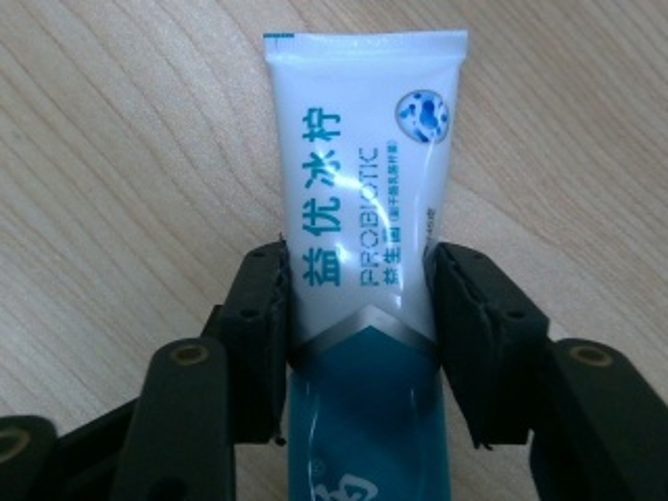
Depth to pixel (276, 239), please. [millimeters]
around 113mm
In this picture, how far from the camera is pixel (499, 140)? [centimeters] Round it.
around 11cm
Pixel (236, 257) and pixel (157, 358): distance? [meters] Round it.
around 0.05m
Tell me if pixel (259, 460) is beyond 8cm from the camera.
yes
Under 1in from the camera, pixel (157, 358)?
no
